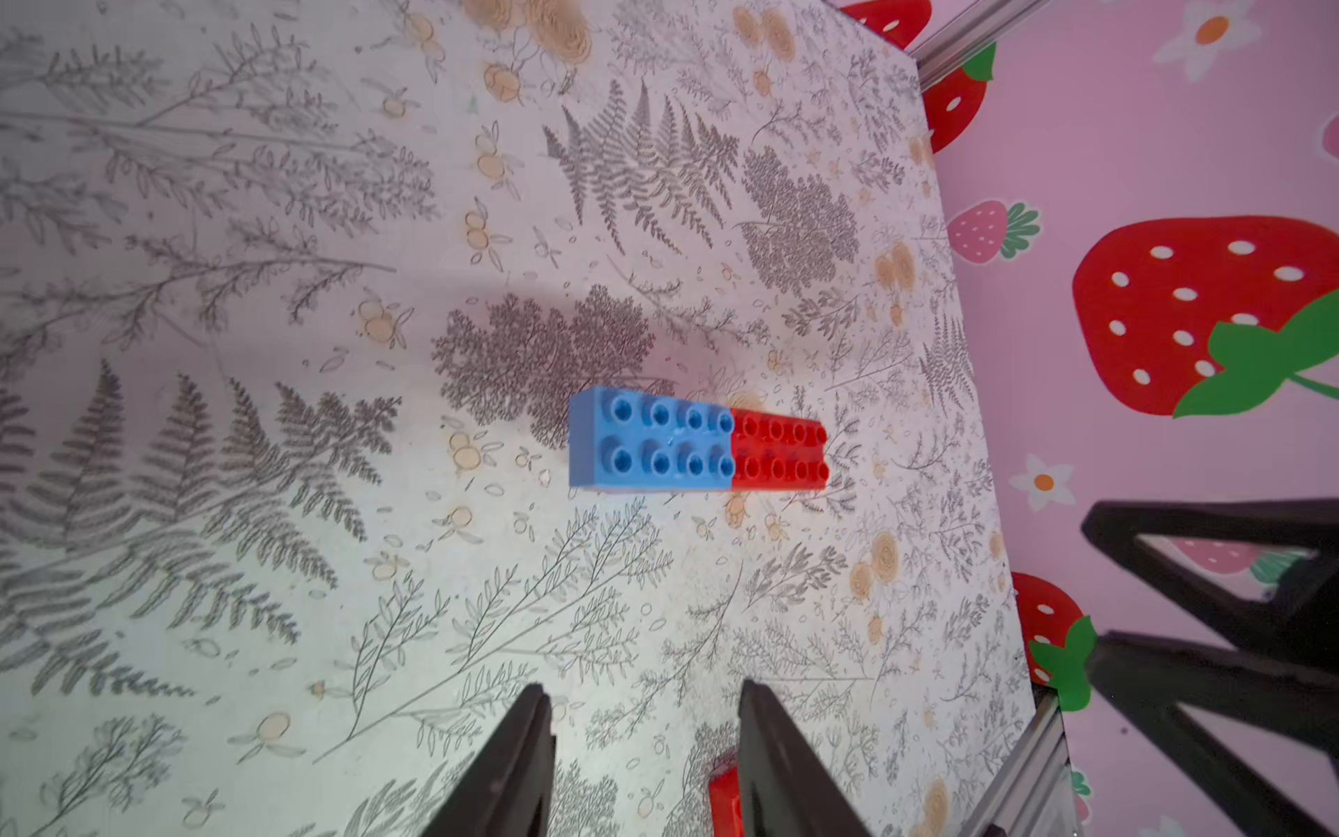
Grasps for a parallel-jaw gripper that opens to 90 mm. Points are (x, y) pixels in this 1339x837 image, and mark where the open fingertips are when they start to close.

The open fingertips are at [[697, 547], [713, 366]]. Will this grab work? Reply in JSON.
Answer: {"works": true}

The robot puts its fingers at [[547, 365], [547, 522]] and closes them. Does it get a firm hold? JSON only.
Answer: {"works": false, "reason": "off_balance"}

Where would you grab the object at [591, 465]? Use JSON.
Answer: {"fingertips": [[688, 389], [690, 517]]}

